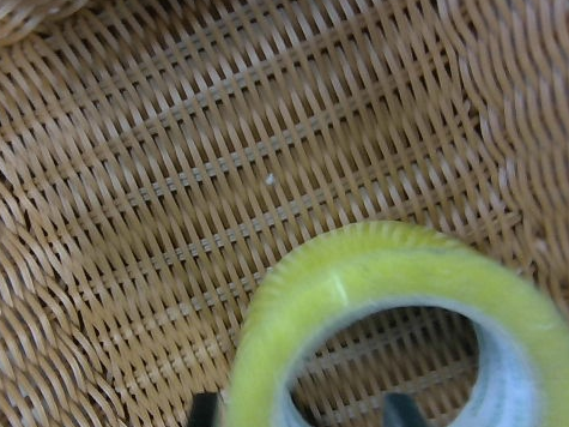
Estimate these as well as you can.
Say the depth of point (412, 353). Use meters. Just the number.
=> 0.240
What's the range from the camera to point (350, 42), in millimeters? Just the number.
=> 221
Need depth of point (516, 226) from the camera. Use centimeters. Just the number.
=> 23.4
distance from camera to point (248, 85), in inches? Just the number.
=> 8.7
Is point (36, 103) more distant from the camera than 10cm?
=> yes
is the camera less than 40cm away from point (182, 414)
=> yes
